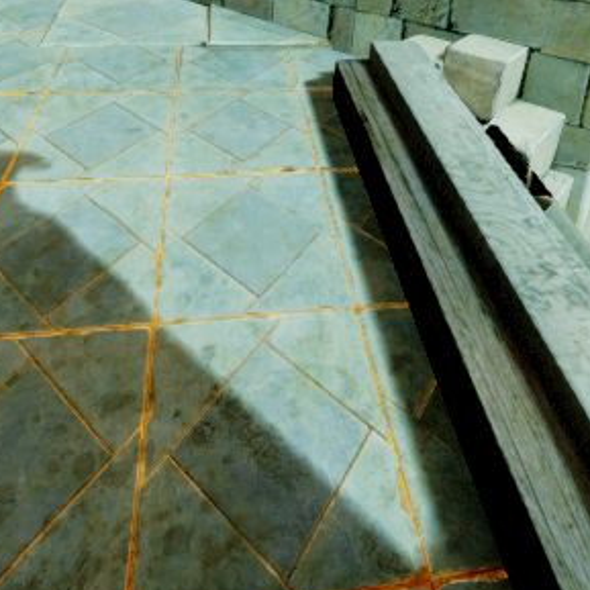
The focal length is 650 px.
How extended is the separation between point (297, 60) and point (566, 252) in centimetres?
259

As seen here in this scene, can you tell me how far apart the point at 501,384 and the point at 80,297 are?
1.47 meters

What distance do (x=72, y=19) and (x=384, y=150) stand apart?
9.62 feet

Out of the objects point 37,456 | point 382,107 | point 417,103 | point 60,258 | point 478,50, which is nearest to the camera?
point 37,456

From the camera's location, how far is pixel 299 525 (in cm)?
183

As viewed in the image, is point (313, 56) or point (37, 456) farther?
point (313, 56)

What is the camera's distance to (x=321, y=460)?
1.97 metres

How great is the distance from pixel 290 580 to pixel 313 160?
1945 mm

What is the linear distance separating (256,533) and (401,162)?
1547 mm

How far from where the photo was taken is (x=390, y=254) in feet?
8.58

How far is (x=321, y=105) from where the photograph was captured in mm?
3605

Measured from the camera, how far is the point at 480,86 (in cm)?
339

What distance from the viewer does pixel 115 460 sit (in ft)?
6.48

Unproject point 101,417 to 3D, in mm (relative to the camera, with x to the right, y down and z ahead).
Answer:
(-555, 329, 2073)

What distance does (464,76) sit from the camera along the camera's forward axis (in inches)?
134

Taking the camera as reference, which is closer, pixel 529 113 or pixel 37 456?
pixel 37 456

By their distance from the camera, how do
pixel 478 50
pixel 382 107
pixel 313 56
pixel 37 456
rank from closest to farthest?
pixel 37 456 → pixel 382 107 → pixel 478 50 → pixel 313 56

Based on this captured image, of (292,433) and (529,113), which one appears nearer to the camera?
(292,433)

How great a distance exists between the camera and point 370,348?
2270mm

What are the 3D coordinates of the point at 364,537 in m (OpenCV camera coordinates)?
(0.19, 0.59, 1.81)

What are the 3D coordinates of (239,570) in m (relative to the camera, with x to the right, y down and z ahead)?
(-0.12, 0.63, 1.76)

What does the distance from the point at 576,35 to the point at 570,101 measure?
14.6 inches

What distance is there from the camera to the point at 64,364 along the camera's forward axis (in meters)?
2.22
